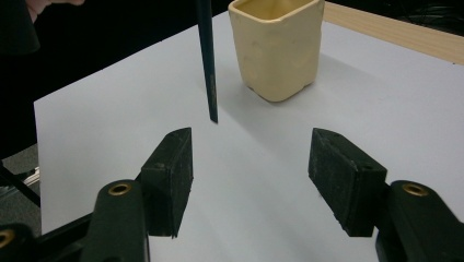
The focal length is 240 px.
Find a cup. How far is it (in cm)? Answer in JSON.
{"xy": [276, 24], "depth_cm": 21.8}
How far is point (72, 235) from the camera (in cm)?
6.1
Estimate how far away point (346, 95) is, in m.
0.29
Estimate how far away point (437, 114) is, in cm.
24.6
